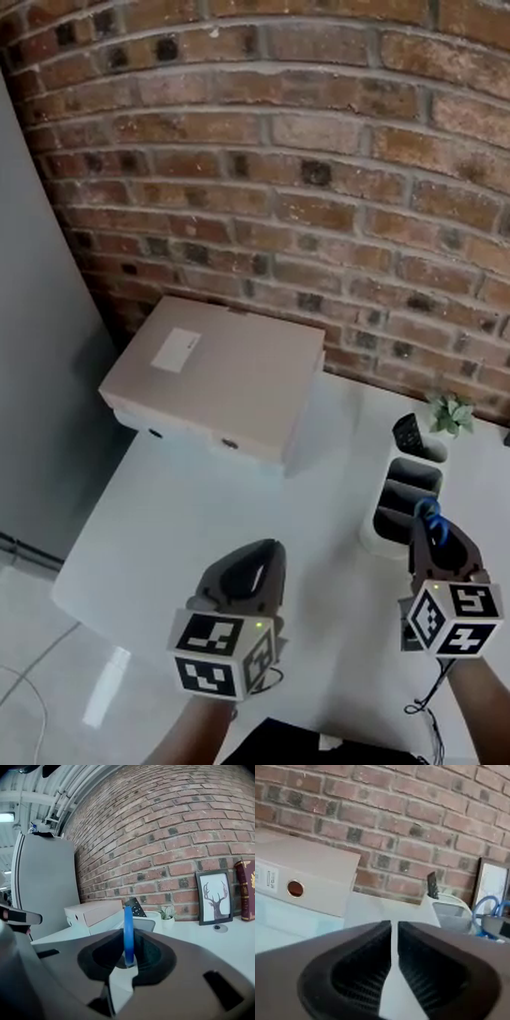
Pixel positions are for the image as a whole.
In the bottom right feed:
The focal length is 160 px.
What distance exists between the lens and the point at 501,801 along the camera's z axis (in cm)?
40.6

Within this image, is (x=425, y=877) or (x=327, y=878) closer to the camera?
(x=327, y=878)

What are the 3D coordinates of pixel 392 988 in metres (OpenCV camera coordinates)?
(0.014, 0.147, 0.246)

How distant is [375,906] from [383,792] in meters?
0.327

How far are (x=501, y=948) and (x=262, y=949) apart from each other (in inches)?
11.64

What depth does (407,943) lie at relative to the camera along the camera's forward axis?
4.28 inches

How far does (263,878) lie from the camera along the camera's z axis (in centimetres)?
22.8

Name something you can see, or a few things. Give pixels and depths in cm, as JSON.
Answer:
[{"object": "container", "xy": [454, 912], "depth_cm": 33.6}]

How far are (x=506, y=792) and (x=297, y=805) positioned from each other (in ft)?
2.279

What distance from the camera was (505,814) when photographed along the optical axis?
428 millimetres

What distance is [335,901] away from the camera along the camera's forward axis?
249 millimetres

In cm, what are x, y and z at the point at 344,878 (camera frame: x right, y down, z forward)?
(-6.0, -2.1, 25.7)

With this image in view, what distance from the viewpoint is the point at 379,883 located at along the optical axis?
507 millimetres

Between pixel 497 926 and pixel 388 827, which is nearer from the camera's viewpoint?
pixel 497 926

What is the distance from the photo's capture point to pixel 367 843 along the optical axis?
452 millimetres

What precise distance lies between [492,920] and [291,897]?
30.3 cm

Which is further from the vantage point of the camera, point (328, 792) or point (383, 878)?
point (383, 878)

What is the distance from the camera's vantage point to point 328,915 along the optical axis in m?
0.260
